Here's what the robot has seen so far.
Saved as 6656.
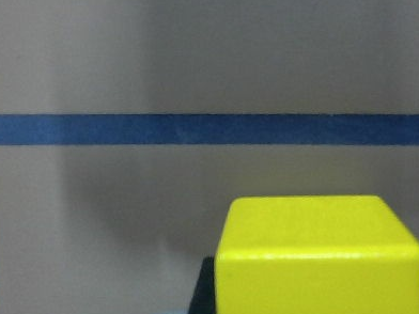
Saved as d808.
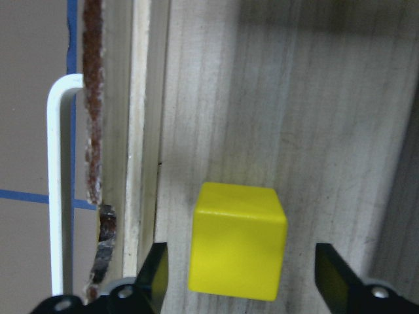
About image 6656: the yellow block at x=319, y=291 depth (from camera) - 12 centimetres
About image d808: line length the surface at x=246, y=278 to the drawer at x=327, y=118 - 11 centimetres
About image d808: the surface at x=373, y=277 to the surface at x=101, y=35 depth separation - 9 centimetres
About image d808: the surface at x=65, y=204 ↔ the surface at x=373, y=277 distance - 21 centimetres
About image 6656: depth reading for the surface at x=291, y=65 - 16 centimetres
